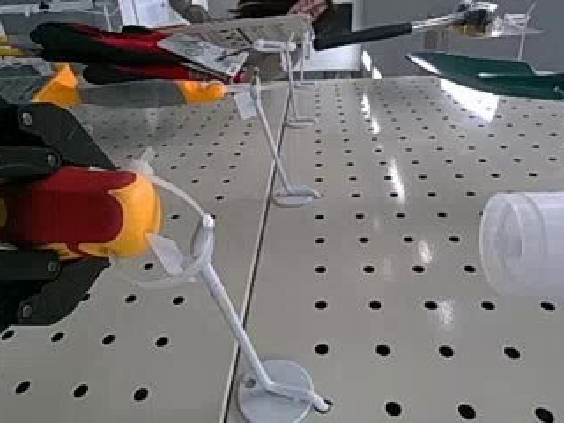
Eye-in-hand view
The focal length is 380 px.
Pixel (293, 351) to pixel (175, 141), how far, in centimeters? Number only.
30.5
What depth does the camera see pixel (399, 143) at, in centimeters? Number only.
38.3
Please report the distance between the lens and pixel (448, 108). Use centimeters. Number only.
46.2
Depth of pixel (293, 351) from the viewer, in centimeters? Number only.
18.4
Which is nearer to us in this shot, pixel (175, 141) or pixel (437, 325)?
pixel (437, 325)
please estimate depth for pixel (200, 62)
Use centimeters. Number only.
38.5
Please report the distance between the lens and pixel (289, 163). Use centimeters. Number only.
36.3
